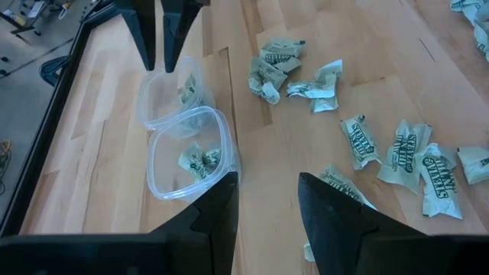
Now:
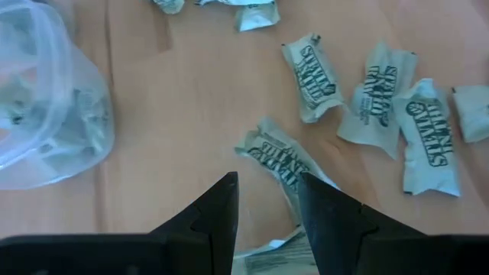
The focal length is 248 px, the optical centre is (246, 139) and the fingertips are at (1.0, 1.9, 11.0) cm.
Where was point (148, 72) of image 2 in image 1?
[258, 138]
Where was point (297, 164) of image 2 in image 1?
[350, 194]
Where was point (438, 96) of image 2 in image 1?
[443, 154]
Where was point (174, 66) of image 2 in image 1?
[274, 134]
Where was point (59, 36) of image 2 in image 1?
[224, 127]
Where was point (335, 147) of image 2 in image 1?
[376, 184]
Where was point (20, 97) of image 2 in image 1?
[194, 152]
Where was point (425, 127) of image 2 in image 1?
[434, 173]
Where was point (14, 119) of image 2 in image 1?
[191, 164]
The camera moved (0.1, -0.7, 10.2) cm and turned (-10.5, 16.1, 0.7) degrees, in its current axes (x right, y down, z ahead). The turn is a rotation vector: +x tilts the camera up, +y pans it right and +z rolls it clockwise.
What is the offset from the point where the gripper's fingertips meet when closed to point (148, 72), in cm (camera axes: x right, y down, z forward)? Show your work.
Same point in image 1: (258, 138)
Lens distortion: small
With the camera's turn undone = (258, 138) rotated by (10.5, -16.1, -0.7) degrees = (186, 91)
Shift in x = 186 − 148 = 38 px
Pixels from centre = 186 − 246 = -60 px
Depth = (focal length × move right − pixels from centre × move ahead) ÷ shift = (248 × 0.1 − (-60) × 10.2) ÷ 38 = (24.8 − (-612)) ÷ 38 = 636.8 ÷ 38 = 16.8 cm
Right of the camera = (x − centre x) × depth ÷ focal length = (148 − 246) × 16.8 ÷ 248 = -6.6 cm
Down from the camera = (y − centre y) × depth ÷ focal length = (72 − 139) × 16.8 ÷ 248 = -4.5 cm
Offset = (right, down, depth) − fingertips = (-6.6, -4.5, 16.8) − (1.0, 1.9, 11.0) = (-7.6, -6.4, 5.8) cm
Would closing now pinch that exact spot? no
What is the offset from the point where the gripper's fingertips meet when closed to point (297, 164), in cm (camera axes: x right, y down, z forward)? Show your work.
Same point in image 1: (350, 194)
Lens distortion: small
With the camera's turn undone = (350, 194) rotated by (10.5, -16.1, -0.7) degrees = (274, 144)
Shift in x = 274 − 297 = -23 px
Pixels from centre = 274 − 246 = 28 px
Depth = (focal length × move right − pixels from centre × move ahead) ÷ shift = (248 × 0.1 − 28 × 10.2) ÷ (-23) = (24.8 − 285.6) ÷ (-23) = -260.8 ÷ (-23) = 11.3 cm
Right of the camera = (x − centre x) × depth ÷ focal length = (297 − 246) × 11.3 ÷ 248 = 2.3 cm
Down from the camera = (y − centre y) × depth ÷ focal length = (164 − 139) × 11.3 ÷ 248 = 1.1 cm
Offset = (right, down, depth) − fingertips = (2.3, 1.1, 11.3) − (1.0, 1.9, 11.0) = (1.3, -0.8, 0.3) cm
Would closing now pinch that exact spot? maybe
